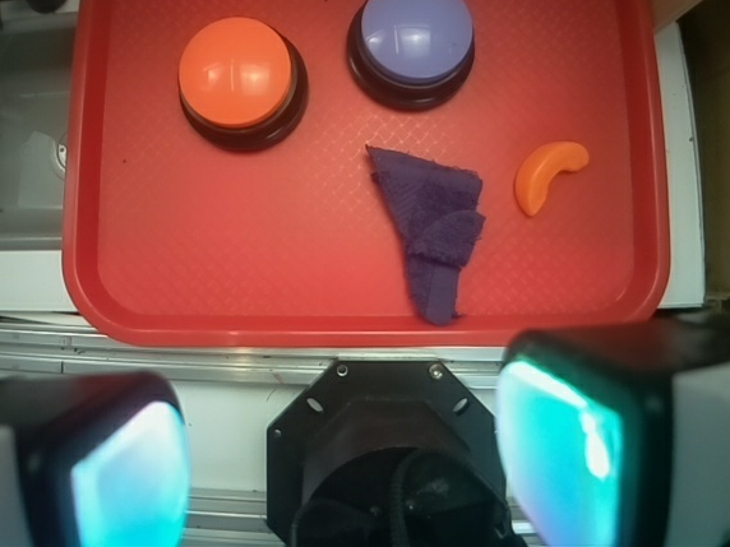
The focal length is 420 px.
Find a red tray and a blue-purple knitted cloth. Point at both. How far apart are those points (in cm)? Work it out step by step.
Red tray: pixel (215, 279), depth ≈ 29.8 cm
Blue-purple knitted cloth: pixel (435, 225), depth ≈ 27.7 cm
Gap in the image plane ≈ 15.7 cm
Depth gap = 29.8 − 27.7 = 2.1 cm
Straight-line distance = √(gap in the image plane² + depth gap²) = √(15.7² + 2.1²) = 15.8 cm
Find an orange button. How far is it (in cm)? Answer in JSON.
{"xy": [238, 79], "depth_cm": 25.9}
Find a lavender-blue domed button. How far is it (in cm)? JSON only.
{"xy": [415, 41], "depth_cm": 26.4}
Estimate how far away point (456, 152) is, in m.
0.298
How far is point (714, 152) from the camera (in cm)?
30.3
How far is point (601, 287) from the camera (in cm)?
29.7
